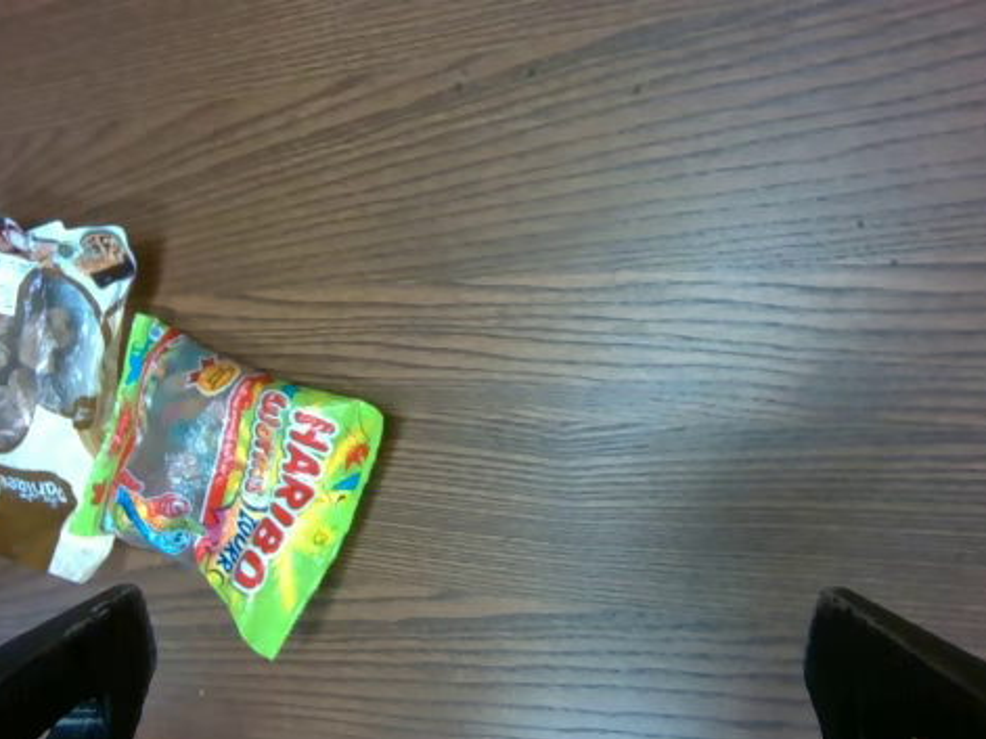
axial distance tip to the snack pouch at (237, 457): 0.249 metres.
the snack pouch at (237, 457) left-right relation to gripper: Left.
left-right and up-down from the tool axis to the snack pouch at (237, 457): 0.133 metres left, 0.127 metres down.
